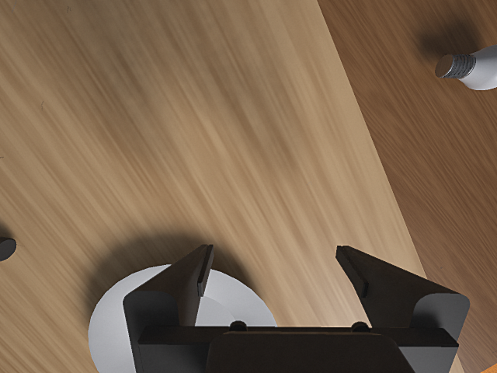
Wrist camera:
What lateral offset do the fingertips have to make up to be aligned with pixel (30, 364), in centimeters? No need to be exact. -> 20 left
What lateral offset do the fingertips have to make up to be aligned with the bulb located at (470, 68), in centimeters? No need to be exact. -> 11 right
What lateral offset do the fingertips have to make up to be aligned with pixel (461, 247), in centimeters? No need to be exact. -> 14 right
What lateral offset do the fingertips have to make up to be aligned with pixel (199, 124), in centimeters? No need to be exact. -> 5 left
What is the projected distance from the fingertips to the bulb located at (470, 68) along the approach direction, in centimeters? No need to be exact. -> 3
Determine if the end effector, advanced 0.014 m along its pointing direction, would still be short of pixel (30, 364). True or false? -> true
